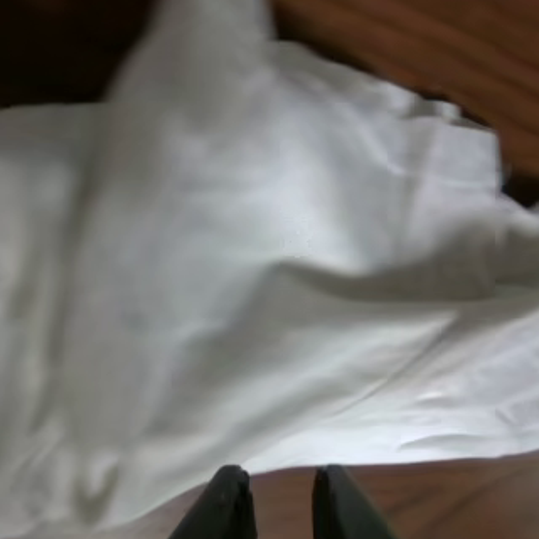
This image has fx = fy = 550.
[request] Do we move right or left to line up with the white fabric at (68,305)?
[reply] Going by the photo, left.
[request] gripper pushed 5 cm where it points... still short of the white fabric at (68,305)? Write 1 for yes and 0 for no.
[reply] 1
